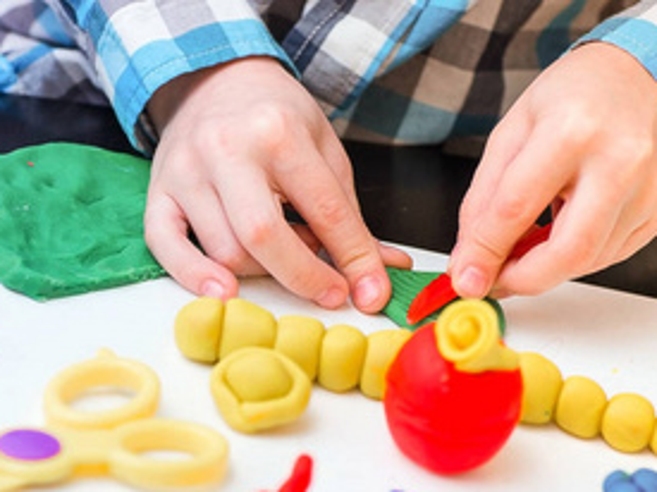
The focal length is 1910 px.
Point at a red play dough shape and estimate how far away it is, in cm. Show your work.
Pixel: (447, 407)
Opposite edges: (390, 369), (502, 445)
Span in pixels = √((502 - 390)² + (445 - 369)²) = 135 px
Real span ≈ 4.6 cm
Depth = focal length · real span / span in pixels = 1910 · 4.6 / 135 = 65.1 cm
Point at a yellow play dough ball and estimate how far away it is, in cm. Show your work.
Pixel: (259, 388)
Opposite edges: (209, 383), (309, 395)
Span in pixels = √((309 - 209)² + (395 - 383)²) = 101 px
Real span ≈ 3.6 cm
Depth = focal length · real span / span in pixels = 1910 · 3.6 / 101 = 68.1 cm
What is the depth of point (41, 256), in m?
0.75
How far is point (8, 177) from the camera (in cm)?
79.2
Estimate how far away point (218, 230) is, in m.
0.75
